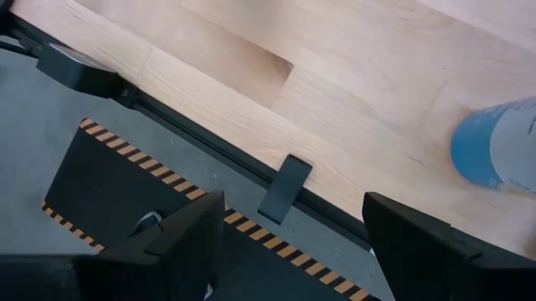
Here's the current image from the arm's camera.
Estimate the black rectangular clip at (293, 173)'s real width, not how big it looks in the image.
I'd put it at 24 millimeters.
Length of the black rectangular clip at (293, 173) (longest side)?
62 millimeters end to end.
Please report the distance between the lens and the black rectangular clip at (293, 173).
Looks like 242 millimeters.
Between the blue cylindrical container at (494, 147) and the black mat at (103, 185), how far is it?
That's roughly 1398 millimeters.
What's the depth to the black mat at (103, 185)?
I'd say 1227 millimeters.
